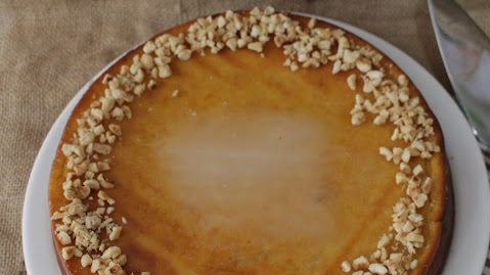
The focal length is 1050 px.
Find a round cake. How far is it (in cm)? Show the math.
Pixel: (252, 201)
Edge pixels: (52, 226), (448, 180)
Size in the image = √((448 - 52)² + (226 - 180)²) = 399 px
Physical size ≈ 25.2 cm
Depth = focal length · physical size / size in the image = 1050 · 25.2 / 399 = 66.3 cm
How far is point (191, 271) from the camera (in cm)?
64.3
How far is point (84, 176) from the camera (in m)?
0.673
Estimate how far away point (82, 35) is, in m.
0.842
